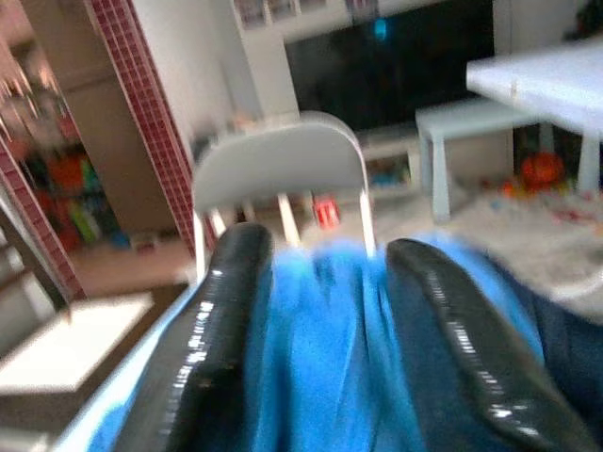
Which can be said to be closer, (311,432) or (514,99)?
(311,432)

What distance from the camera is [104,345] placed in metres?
0.877

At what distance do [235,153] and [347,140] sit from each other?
0.271 m

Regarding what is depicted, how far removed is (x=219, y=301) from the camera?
6.5 cm

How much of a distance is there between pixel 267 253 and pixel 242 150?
856 mm

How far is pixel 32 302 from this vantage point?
3.494 ft

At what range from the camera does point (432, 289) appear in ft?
0.233

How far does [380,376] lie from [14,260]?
121.7 centimetres

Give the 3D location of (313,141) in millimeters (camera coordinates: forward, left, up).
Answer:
(868, -19, 190)

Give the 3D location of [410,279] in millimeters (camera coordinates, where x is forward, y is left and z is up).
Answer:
(80, -22, -11)

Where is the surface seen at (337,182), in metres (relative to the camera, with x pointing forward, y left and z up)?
(0.843, -0.073, 0.095)

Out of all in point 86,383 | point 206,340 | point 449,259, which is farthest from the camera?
point 86,383

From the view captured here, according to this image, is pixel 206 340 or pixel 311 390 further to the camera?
pixel 311 390

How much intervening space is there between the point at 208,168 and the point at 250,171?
108 mm

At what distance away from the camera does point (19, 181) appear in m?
1.096

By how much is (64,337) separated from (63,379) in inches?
5.66

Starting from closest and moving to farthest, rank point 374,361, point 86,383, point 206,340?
point 206,340 < point 374,361 < point 86,383

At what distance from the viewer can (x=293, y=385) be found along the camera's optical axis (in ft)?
0.325

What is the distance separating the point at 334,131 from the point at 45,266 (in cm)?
90.0

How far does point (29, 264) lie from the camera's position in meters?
1.028

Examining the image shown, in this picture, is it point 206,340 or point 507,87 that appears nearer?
point 206,340

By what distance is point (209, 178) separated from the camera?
0.921 metres

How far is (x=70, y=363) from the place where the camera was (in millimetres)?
863
